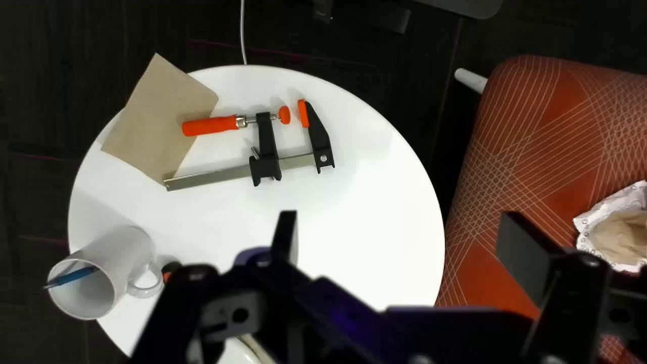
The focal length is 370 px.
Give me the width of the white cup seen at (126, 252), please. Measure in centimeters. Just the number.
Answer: 8.5
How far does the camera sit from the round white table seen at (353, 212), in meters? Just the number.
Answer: 0.576
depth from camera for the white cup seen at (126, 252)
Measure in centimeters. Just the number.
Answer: 53.1
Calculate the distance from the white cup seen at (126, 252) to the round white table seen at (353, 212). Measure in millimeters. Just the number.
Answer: 336
